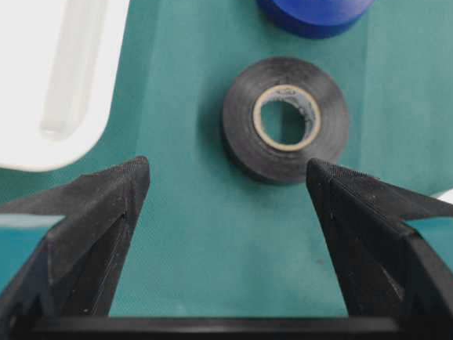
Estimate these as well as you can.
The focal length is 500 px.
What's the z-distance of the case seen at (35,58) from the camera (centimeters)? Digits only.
27.6

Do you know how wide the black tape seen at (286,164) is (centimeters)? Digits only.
7.0

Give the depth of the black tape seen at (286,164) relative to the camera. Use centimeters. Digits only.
26.4

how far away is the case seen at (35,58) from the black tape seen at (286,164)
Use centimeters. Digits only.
15.0

